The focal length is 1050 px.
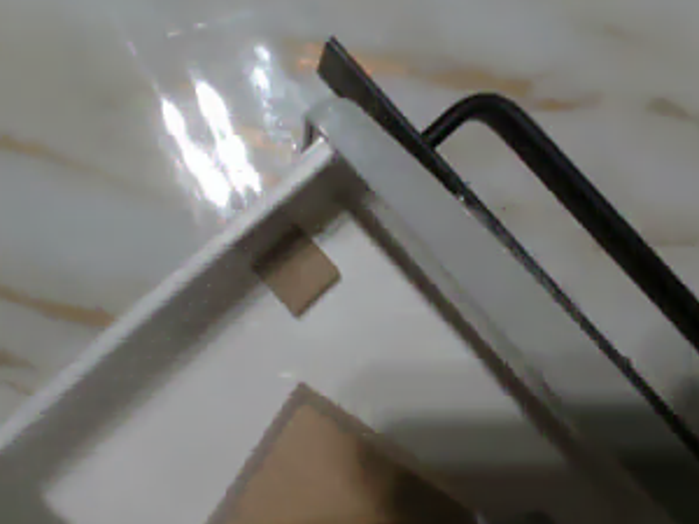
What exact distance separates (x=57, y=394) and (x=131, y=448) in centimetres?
8.5

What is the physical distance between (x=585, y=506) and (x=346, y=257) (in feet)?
0.358

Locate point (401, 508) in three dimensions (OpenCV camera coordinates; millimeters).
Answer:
(14, 64, 269)

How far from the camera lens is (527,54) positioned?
43.7 centimetres

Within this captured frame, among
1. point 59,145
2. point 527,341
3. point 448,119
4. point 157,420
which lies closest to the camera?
point 527,341

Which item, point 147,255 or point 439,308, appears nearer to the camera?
point 439,308

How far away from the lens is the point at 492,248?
24.7 centimetres

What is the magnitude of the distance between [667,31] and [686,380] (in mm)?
144

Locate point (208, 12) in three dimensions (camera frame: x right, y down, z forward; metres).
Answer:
(-0.057, -0.101, 0.433)

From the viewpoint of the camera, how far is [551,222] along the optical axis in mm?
437

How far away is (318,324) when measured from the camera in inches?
12.82

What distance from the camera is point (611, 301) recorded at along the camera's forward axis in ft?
1.434

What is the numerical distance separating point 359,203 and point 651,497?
0.415ft

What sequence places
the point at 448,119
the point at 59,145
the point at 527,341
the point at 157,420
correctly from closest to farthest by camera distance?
the point at 527,341 → the point at 448,119 → the point at 157,420 → the point at 59,145

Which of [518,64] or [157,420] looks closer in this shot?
[157,420]

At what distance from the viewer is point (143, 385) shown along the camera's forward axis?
1.059ft

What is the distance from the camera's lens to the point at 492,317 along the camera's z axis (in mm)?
247

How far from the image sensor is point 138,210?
0.431 meters

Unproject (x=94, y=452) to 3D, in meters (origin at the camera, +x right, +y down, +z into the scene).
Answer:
(-0.079, 0.059, 0.323)

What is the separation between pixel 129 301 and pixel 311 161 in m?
0.204

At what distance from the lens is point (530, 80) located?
1.434 feet

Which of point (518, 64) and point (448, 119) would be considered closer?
point (448, 119)

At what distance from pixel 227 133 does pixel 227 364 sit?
13.7cm
